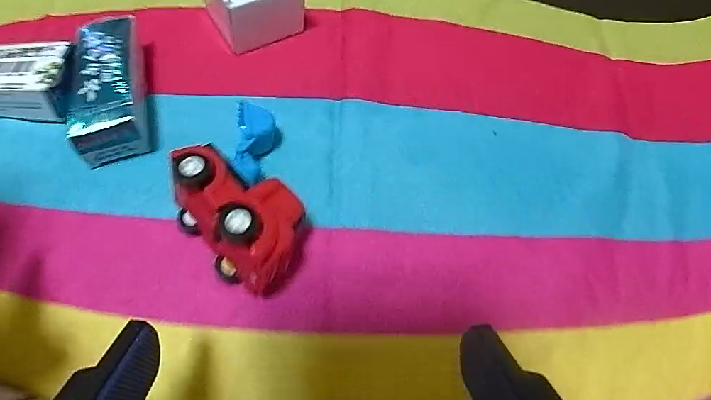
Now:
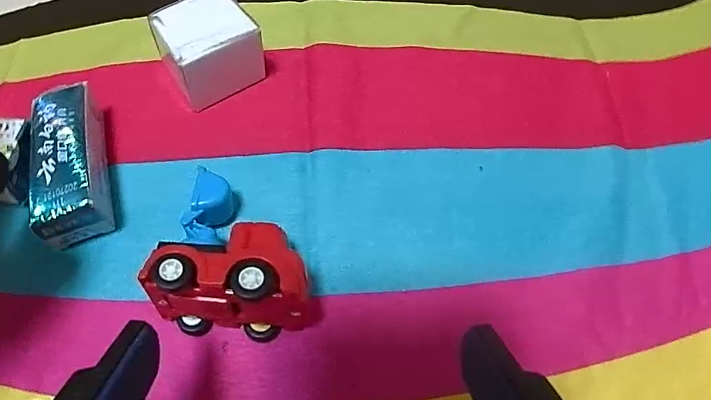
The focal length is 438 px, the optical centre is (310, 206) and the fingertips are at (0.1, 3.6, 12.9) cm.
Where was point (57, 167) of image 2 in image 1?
[100, 86]
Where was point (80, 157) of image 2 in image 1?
[124, 79]
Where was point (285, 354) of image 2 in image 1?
[299, 281]
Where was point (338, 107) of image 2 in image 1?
[369, 64]
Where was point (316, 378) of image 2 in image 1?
[326, 306]
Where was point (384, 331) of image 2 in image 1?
[395, 268]
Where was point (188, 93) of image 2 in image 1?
[230, 36]
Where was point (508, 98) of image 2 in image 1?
[525, 77]
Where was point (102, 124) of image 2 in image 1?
[144, 58]
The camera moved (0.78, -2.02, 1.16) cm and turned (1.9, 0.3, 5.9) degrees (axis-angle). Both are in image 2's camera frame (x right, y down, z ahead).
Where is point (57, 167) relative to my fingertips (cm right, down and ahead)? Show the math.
In image 1: (100, 86)
Lens distortion: too large to triangulate
Depth by eye ≈ 15.5 cm
Right of the camera ≈ -10.2 cm
Down from the camera ≈ -1.6 cm
Offset = (right, down, depth) - fingertips = (-10.2, -1.6, 15.5) - (0.1, 3.6, 12.9) = (-10.3, -5.2, 2.6) cm
If I closed now, would that point be between the fingertips? no
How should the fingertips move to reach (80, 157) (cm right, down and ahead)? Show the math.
In image 1: (124, 79)
Lens distortion: too large to triangulate
Depth by eye ≈ 15.9 cm
Right of the camera ≈ -9.3 cm
Down from the camera ≈ -2.0 cm
Offset = (right, down, depth) - fingertips = (-9.3, -2.0, 15.9) - (0.1, 3.6, 12.9) = (-9.4, -5.6, 3.0) cm
If I closed now, would that point be between the fingertips? no
